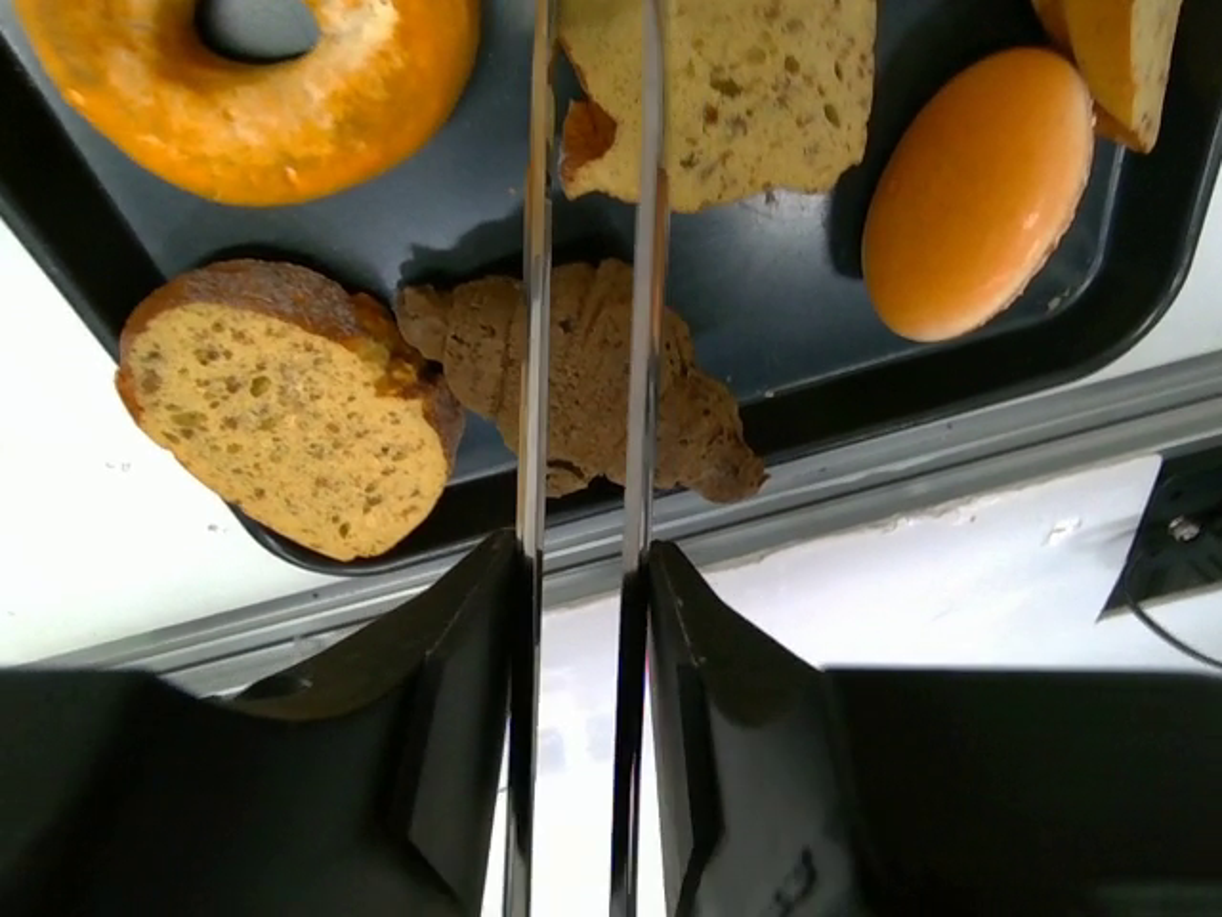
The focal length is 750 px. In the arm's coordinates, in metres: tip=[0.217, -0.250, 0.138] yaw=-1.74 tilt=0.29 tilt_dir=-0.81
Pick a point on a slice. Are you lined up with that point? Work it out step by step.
Slice: at (277, 383)
Where the gripper would land: (542, 354)
Offset right in the picture ≈ -0.076 m
Offset up in the picture ≈ -0.010 m
Picture right, in the arm's axes = (cos(yaw), sin(yaw)) = (cos(-1.74), sin(-1.74)) = (-0.168, -0.986)
Picture up, in the arm's axes = (-sin(yaw), cos(yaw)) = (0.986, -0.168)
Move = offset right × picture right + offset up × picture up = -0.076 × (-0.168, -0.986) + (-0.010) × (0.986, -0.168) = (0.003, 0.077) m
Goal = tip + move = (0.217, -0.250) + (0.003, 0.077) = (0.220, -0.173) m
Distance to move = √(0.003² + 0.077²) = 0.077 m
Lined up (within 0.02 m)? 0.077 ≥ 0.02, so no
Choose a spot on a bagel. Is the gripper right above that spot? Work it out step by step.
Bagel: at (252, 134)
Where the gripper would land: (542, 354)
Offset right in the picture ≈ -0.064 m
Offset up in the picture ≈ 0.060 m
Picture right, in the arm's axes = (cos(yaw), sin(yaw)) = (cos(-1.74), sin(-1.74)) = (-0.168, -0.986)
Picture up, in the arm's axes = (-sin(yaw), cos(yaw)) = (0.986, -0.168)
Move = offset right × picture right + offset up × picture up = -0.064 × (-0.168, -0.986) + 0.060 × (0.986, -0.168) = (0.070, 0.053) m
Goal = tip + move = (0.217, -0.250) + (0.070, 0.053) = (0.287, -0.197) m
Distance to move = √(0.070² + 0.053²) = 0.088 m
Lined up (within 0.02 m)? 0.088 ≥ 0.02, so no
